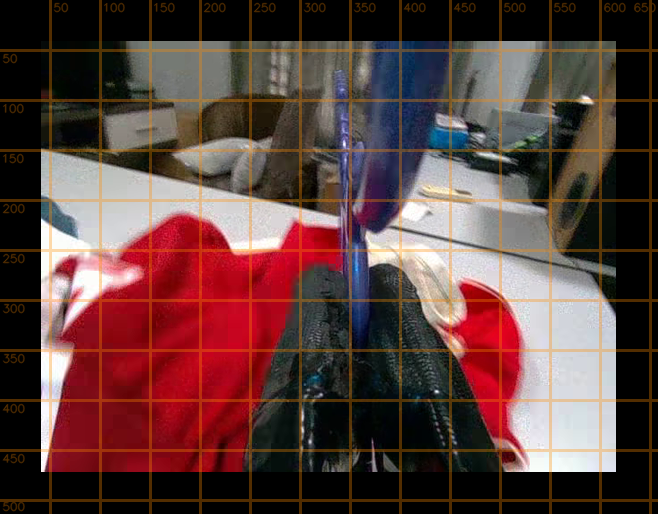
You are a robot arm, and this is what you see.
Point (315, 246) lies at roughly 0.306 m from the camera.
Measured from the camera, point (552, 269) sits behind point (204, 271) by 0.337 m.
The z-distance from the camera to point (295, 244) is 0.292 m.
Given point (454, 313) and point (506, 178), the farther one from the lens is point (506, 178).
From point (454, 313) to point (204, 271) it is 0.199 m.
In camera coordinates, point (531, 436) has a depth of 0.317 m.
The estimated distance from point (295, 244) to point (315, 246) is 0.021 m.
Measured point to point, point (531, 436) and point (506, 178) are 0.909 m apart.
